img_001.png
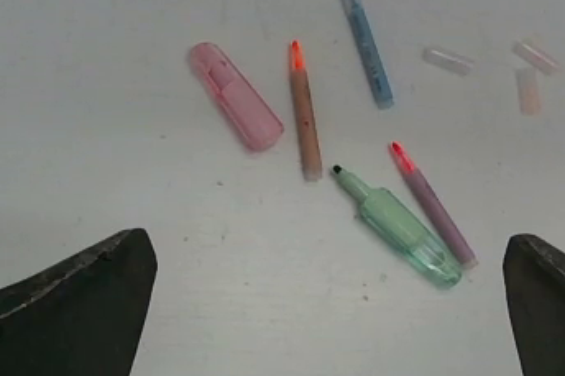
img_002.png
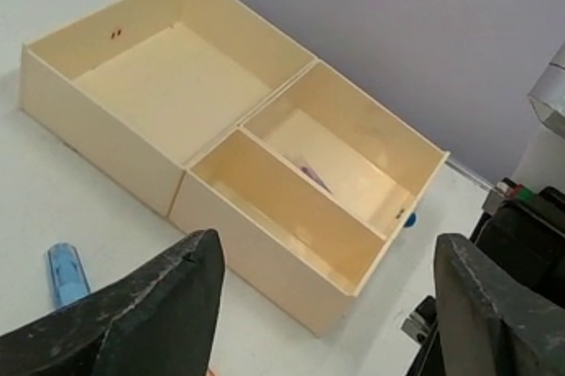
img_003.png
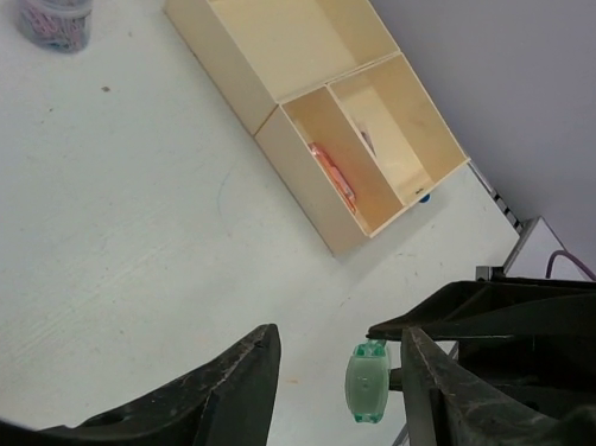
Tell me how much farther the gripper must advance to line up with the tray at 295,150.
34.0 cm
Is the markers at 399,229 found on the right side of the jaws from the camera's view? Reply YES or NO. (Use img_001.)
YES
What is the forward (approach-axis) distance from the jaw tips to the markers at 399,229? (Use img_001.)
16.8 cm
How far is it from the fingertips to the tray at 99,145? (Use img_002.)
44.0 cm
